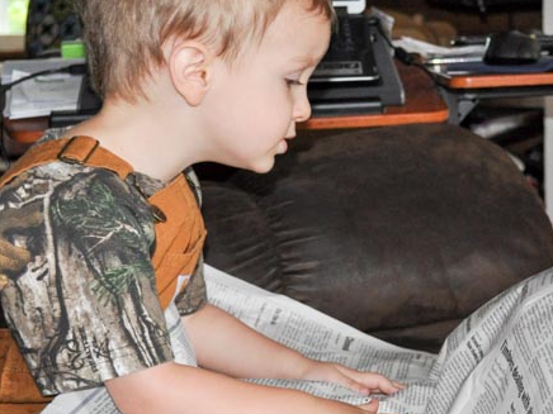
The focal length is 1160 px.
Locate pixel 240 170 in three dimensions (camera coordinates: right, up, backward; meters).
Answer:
(-0.05, 0.05, -1.53)

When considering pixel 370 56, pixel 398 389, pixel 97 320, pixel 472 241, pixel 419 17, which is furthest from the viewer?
pixel 419 17

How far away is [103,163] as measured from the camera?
107cm

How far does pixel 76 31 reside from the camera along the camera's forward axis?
322cm

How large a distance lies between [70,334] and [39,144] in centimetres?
24

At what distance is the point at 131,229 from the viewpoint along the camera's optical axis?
0.98 meters

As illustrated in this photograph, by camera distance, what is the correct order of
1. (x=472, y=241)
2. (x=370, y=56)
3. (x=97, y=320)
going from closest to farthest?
(x=97, y=320)
(x=472, y=241)
(x=370, y=56)

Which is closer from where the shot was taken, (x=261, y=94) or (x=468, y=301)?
(x=261, y=94)

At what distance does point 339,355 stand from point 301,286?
0.12 metres

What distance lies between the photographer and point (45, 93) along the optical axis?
5.37 feet

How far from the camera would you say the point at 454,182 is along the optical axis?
1410 mm

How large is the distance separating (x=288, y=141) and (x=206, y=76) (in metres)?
0.44

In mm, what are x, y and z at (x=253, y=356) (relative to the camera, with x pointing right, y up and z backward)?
(-24, -157, -1215)

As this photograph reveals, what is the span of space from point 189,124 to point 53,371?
29 centimetres

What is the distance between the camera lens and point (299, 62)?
3.62 ft

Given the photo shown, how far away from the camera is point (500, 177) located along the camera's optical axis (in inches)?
56.5

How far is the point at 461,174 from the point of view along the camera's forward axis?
1.42m

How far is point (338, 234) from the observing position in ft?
4.41

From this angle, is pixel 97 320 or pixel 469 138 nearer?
pixel 97 320

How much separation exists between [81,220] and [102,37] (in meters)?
0.27

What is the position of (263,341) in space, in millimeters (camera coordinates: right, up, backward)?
(-14, -141, -1219)

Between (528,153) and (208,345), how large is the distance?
2007 mm

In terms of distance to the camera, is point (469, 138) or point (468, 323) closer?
point (468, 323)
